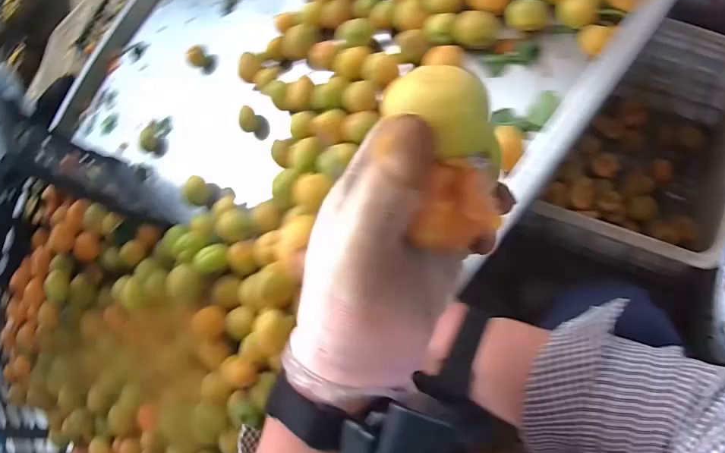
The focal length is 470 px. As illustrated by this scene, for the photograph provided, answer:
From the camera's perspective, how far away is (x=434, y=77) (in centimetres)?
18.7

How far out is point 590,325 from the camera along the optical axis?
0.279 meters

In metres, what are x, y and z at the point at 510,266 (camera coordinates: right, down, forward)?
(0.246, 0.068, 0.752)

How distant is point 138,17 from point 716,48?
1.160 meters

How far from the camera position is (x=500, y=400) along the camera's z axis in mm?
310

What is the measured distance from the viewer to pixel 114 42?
943 millimetres

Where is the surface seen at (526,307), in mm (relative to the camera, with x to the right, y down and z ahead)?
(268, 137, 732)

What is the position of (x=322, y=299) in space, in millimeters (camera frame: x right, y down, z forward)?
(-19, 32, 210)

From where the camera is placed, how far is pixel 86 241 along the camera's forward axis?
2.059ft

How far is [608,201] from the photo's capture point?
737 millimetres

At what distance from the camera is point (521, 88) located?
0.503 metres

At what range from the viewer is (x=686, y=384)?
238mm

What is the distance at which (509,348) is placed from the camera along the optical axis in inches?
12.15
